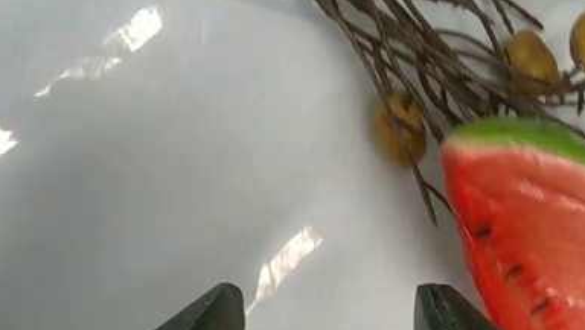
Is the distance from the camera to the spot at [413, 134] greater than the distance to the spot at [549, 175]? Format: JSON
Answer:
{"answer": true}
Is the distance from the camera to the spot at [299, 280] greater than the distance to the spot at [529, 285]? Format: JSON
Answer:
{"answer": true}
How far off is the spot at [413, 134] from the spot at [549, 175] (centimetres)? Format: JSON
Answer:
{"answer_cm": 5.2}
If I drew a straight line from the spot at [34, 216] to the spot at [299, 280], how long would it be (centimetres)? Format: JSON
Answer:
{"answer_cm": 7.7}
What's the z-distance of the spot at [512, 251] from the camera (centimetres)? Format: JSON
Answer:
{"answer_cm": 17.0}
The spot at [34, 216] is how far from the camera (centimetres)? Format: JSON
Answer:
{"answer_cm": 18.2}
